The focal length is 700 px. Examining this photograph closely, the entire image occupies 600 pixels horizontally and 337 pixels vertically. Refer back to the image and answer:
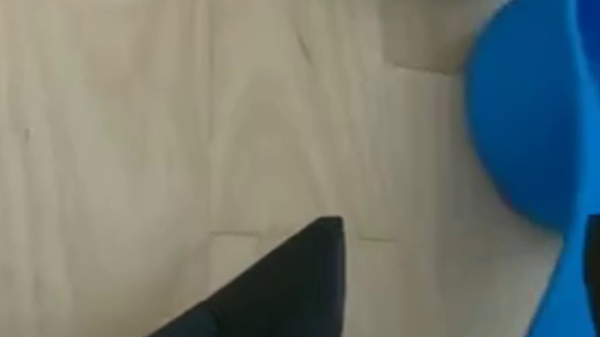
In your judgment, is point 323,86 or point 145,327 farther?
point 323,86

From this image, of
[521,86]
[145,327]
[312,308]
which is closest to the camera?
[312,308]

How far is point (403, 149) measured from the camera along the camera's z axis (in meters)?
0.17

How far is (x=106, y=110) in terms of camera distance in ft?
0.47

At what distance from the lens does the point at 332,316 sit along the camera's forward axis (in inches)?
3.69

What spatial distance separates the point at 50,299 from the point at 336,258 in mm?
59

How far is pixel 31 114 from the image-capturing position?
0.14 metres

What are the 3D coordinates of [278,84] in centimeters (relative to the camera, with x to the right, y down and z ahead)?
(-0.4, -2.0, 16.2)

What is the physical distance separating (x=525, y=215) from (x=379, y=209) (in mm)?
49

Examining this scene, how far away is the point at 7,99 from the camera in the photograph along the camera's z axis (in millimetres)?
134

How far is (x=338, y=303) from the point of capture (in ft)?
0.32

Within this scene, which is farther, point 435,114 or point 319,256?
point 435,114

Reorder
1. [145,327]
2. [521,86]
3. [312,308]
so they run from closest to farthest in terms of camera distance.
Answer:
[312,308] → [145,327] → [521,86]

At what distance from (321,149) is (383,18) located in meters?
0.04

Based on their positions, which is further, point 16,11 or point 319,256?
point 16,11

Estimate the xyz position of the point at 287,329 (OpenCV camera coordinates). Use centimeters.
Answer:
(-0.1, 1.7, 7.4)

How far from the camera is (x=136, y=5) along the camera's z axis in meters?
0.15

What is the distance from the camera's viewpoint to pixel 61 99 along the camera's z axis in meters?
0.14

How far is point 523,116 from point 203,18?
76mm

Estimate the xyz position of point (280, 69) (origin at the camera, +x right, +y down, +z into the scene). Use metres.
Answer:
(-0.004, -0.023, 0.164)

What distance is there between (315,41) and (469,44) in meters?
0.05

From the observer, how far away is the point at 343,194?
16.2 cm

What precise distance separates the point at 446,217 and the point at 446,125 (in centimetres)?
2.6
